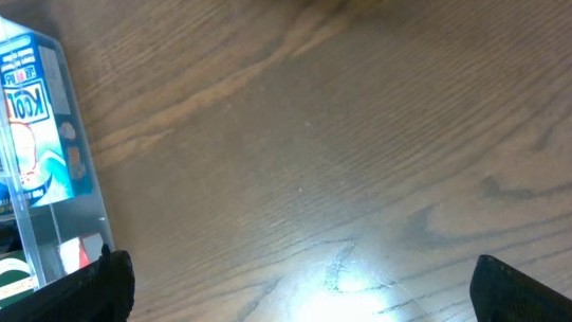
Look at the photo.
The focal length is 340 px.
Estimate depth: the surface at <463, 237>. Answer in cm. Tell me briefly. Depth: 30.0 centimeters.
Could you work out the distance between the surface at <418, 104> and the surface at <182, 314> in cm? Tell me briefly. Roughly 31.5 centimeters.
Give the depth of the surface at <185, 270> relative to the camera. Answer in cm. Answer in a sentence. I'd estimate 36.0 centimeters.
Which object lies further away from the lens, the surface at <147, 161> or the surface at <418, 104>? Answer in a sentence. The farther one is the surface at <147, 161>.
